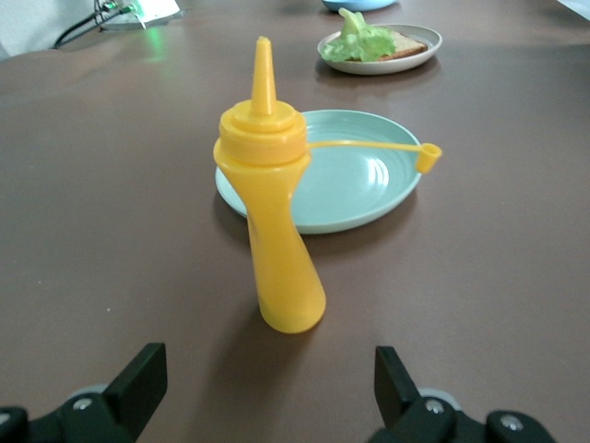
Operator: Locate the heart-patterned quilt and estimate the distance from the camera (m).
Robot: No heart-patterned quilt visible
Operator: please estimate depth for the yellow bottle seen at (272, 221)
Robot: 0.166 m
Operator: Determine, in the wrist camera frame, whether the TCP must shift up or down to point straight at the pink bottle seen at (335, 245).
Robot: Not visible
